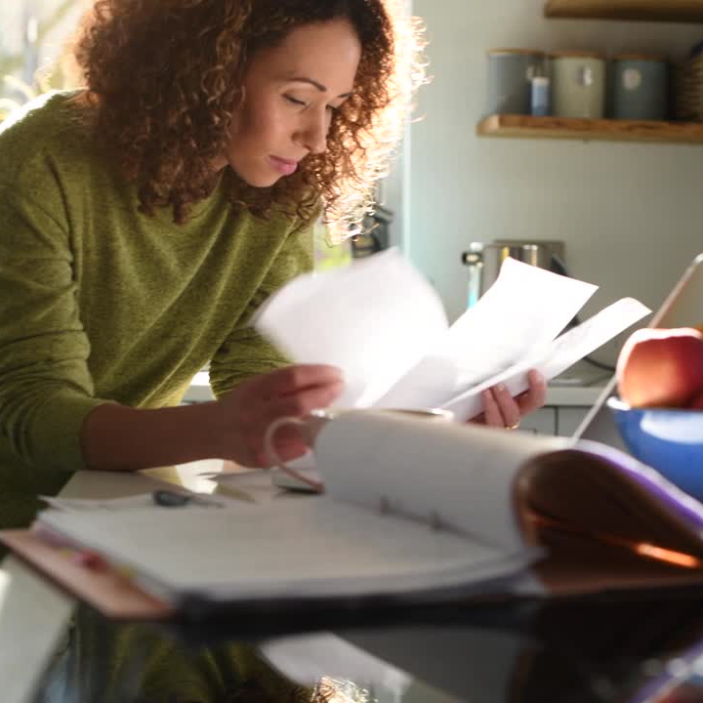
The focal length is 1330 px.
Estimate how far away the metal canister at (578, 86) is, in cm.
299.8
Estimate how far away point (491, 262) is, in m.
2.963
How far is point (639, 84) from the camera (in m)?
3.023
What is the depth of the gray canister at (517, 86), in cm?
303.3
